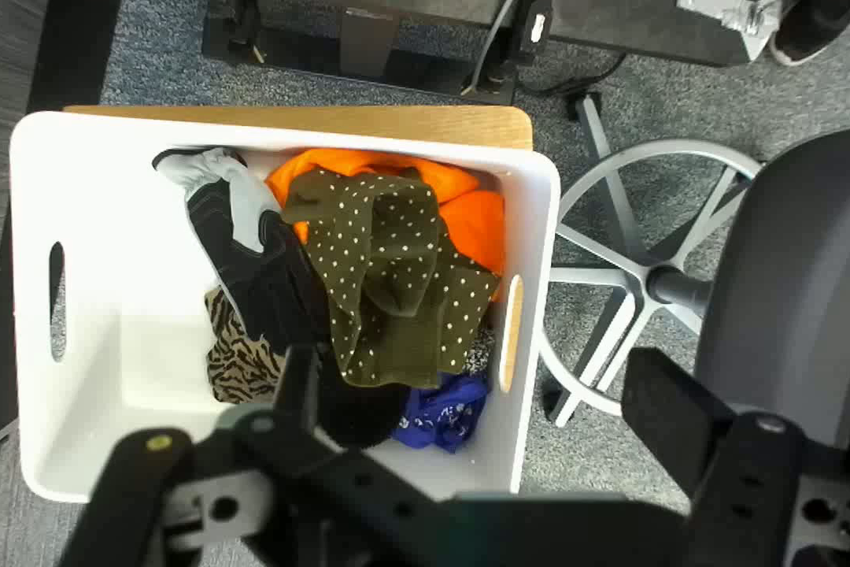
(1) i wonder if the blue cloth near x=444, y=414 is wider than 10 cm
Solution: no
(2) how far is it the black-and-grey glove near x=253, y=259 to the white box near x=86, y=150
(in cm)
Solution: 16.2 cm
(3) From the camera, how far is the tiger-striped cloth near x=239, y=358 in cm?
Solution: 55.6 cm
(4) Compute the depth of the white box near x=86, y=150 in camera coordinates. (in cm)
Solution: 46.3 cm
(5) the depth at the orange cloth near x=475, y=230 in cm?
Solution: 50.7 cm
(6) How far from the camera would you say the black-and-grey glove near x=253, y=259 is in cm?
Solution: 52.7 cm
